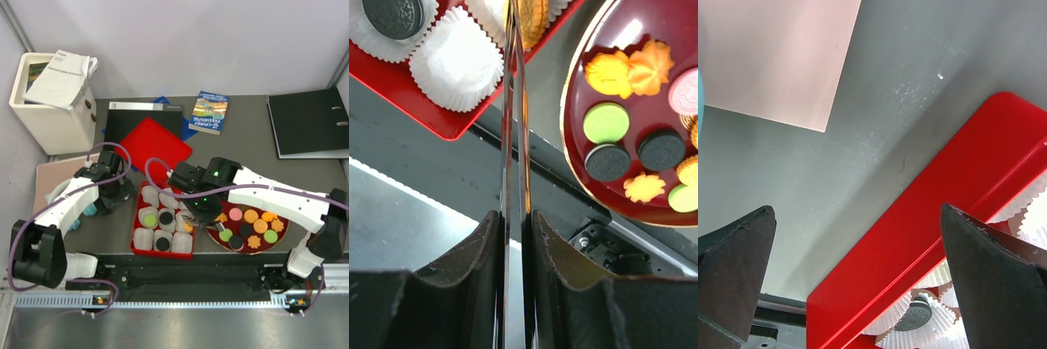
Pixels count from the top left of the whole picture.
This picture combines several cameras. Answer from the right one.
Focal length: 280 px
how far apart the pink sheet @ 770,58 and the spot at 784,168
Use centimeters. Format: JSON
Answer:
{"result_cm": 7.3}
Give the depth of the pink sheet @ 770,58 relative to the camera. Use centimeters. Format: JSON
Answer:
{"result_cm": 13.1}
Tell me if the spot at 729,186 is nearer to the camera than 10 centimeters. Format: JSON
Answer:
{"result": false}
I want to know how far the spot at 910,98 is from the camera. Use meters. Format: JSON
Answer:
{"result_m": 0.172}
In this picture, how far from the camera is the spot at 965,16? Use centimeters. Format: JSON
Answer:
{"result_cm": 15.1}
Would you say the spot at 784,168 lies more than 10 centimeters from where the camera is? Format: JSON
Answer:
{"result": true}
